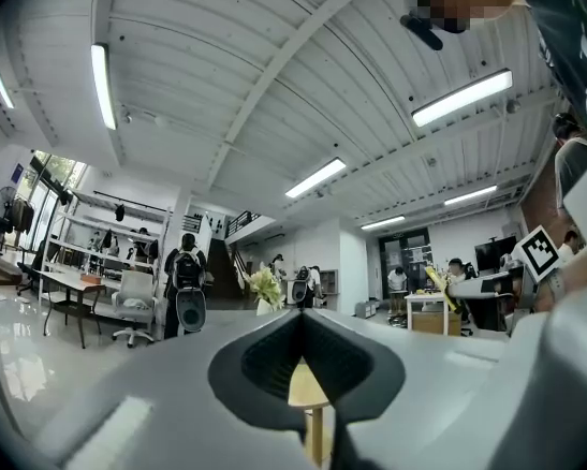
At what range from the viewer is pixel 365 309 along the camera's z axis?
4224 mm

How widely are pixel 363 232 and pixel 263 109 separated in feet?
16.161

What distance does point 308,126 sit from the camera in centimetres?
199.7

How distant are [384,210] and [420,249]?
206.3cm

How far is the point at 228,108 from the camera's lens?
5.677 feet

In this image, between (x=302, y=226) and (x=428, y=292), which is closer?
(x=428, y=292)

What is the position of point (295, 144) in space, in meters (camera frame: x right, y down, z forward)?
(0.022, -1.428, 2.344)

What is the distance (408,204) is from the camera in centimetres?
386.2

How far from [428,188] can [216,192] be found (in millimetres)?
5072

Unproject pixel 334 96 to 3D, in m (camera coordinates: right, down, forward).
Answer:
(0.465, -1.658, 1.528)

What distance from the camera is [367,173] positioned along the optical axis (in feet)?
8.609

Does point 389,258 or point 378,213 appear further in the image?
point 389,258

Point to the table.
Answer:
(308,390)

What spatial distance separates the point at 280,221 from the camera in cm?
485.1

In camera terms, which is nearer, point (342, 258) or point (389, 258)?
point (342, 258)

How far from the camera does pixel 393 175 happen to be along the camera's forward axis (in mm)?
2858

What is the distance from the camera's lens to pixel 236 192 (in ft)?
12.703

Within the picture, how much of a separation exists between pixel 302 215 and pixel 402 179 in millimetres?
2961
